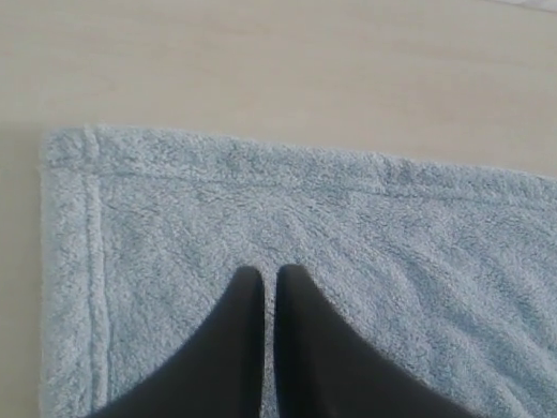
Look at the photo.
From where this photo was taken, how far away is the counter at (249, 50)? Tell me briefly. Answer: The counter at (249, 50) sits about 28.8 centimeters away.
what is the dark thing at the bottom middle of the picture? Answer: it's the robot's own gripper.
The point at (306, 195) and the point at (92, 359): which of them is farther from the lens? Tell me briefly. Answer: Farther: the point at (306, 195)
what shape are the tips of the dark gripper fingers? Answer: narrow and tapered
What is the distance between the camera and the point at (461, 51)? Tell me briefly. Answer: Approximately 35.4 centimeters.
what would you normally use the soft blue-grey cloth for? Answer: drying or wiping things
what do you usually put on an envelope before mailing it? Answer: a stamp
